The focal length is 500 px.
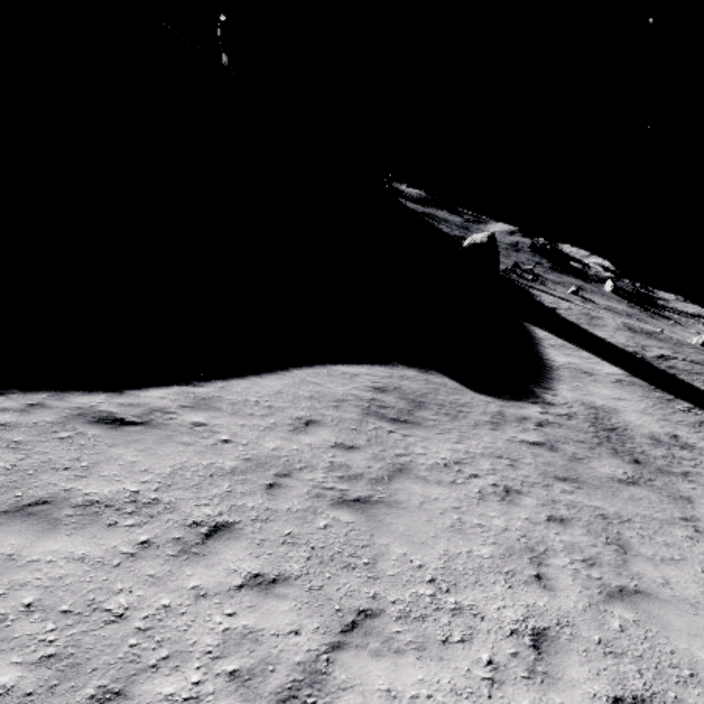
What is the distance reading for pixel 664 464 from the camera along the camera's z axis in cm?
1463

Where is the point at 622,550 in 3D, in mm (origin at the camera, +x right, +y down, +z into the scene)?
(4743, 3504, 8303)

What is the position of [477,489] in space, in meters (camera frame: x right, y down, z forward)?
(2.36, 2.62, 9.07)

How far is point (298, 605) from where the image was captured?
527 centimetres

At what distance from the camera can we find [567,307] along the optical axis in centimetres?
4168

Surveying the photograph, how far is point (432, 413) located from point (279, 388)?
4.01m

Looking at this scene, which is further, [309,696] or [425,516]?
[425,516]

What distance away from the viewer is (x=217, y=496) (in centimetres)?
687

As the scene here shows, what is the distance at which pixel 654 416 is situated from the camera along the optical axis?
2091 cm

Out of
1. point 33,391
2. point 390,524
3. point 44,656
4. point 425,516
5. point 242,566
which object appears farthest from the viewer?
point 33,391

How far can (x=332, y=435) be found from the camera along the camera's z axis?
9.75 m

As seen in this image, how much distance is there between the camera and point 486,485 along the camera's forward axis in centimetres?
938

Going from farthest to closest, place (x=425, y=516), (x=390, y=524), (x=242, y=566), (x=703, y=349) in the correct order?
(x=703, y=349) > (x=425, y=516) > (x=390, y=524) > (x=242, y=566)

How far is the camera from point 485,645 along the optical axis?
17.2ft

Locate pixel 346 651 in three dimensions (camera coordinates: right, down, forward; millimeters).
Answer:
(-55, 3081, 4774)

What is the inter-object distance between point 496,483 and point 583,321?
106ft

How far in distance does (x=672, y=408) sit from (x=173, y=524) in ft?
79.2

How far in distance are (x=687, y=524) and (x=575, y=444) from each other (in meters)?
3.73

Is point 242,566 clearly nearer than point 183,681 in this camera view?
No

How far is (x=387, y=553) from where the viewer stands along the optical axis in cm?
650

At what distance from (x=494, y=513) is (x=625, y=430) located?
11.6m

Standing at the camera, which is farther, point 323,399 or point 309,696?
point 323,399

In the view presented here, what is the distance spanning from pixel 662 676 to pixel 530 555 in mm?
2218
